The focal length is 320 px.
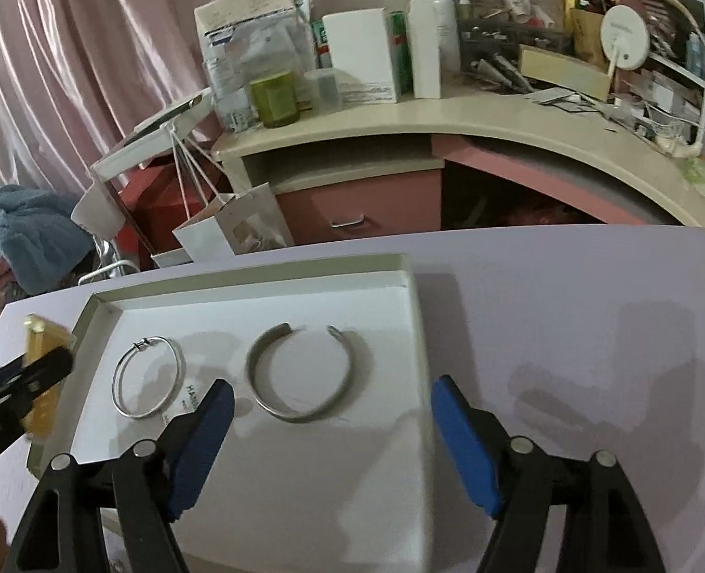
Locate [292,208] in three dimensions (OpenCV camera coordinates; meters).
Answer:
(-0.114, -0.151, 0.595)

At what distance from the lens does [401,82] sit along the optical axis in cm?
51.1

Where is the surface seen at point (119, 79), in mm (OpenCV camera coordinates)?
(-652, -607, 587)

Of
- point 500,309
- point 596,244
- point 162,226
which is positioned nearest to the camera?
point 500,309

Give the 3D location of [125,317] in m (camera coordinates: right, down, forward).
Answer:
(-0.213, 0.027, 0.246)

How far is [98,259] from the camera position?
36.00 inches

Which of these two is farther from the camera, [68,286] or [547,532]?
[68,286]

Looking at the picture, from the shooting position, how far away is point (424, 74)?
0.483 meters

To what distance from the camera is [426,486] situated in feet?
0.398

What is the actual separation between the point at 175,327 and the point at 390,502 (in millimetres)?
203

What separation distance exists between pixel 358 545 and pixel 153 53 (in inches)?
39.08

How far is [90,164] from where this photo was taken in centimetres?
72.5

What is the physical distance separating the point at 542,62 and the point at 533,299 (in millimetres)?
632

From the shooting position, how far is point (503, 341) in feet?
0.585

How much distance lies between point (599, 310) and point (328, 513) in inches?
8.45

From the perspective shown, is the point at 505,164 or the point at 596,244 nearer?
the point at 596,244

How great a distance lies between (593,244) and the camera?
0.215 metres

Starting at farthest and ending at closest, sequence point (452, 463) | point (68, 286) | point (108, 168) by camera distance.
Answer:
point (68, 286)
point (108, 168)
point (452, 463)

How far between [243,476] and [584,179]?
0.568 metres

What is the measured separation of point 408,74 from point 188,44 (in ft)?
1.902

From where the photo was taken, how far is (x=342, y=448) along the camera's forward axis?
15.3cm

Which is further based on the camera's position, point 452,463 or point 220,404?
point 452,463

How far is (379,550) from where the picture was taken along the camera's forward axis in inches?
4.49
